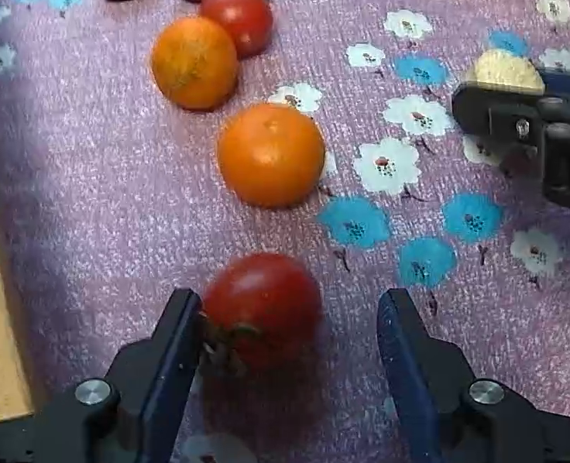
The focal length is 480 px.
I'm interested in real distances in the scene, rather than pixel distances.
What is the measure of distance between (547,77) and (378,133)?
7.4cm

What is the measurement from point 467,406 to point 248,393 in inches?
2.53

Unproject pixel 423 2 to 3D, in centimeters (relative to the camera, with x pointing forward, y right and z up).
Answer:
(20.9, 6.9, 11.1)

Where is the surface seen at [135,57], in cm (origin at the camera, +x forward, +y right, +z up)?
(18.4, -6.4, 7.2)

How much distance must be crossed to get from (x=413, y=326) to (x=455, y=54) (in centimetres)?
14.3

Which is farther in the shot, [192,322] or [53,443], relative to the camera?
[192,322]

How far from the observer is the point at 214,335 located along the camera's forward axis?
0.114 metres

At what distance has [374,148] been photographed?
0.165 metres

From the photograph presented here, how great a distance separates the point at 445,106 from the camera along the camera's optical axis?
177mm

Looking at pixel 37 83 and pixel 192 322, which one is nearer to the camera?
pixel 192 322

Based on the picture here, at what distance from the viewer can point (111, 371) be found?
8.7cm

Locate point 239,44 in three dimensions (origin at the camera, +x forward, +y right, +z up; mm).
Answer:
(174, -18, 72)

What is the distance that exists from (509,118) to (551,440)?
101mm

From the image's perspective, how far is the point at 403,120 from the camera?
0.173m

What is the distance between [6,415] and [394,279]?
12.2cm

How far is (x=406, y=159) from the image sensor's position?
0.164m

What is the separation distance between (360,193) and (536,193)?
68 mm

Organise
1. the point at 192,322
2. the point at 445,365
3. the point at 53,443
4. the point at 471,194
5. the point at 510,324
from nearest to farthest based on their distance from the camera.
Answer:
the point at 53,443 → the point at 445,365 → the point at 192,322 → the point at 510,324 → the point at 471,194

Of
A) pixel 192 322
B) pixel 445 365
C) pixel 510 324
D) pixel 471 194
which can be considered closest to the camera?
pixel 445 365

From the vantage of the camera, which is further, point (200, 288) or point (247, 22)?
point (247, 22)

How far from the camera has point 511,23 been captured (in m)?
0.207

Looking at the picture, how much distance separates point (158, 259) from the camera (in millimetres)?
141

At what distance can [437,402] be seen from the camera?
0.255ft
